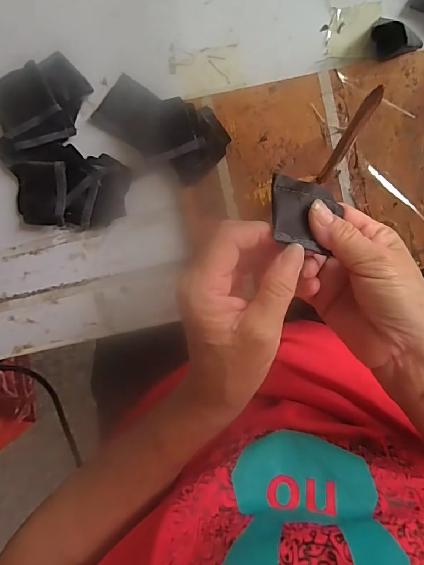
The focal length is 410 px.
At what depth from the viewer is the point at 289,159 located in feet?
1.081

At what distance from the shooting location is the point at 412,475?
26.8 cm

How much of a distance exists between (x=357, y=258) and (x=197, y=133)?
0.585 ft

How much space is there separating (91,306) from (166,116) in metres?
0.181

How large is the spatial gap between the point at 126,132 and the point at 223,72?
0.325ft

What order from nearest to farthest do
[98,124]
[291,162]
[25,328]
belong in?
1. [291,162]
2. [98,124]
3. [25,328]

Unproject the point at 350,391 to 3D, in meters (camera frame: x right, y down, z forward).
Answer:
(0.108, 0.078, 0.316)

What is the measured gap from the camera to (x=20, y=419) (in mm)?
1280

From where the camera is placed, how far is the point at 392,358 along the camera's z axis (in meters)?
0.239

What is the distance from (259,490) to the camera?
0.274 m

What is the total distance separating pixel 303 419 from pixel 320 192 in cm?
15.7

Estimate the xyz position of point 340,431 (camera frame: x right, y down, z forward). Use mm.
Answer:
(91, 98, 292)

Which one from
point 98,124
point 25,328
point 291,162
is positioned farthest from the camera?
point 25,328

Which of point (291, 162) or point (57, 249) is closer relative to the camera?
point (291, 162)

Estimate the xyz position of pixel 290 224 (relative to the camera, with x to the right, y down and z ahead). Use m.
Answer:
(0.049, -0.037, 0.238)

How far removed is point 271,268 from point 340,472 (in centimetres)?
14.1

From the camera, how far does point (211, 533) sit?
0.825 feet

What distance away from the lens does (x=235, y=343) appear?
0.768ft

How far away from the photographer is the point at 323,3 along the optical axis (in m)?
0.310

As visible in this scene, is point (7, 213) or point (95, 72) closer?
point (95, 72)

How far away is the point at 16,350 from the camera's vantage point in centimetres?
41.6

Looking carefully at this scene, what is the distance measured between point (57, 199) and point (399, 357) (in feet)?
0.973

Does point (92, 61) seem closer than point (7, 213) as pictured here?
Yes
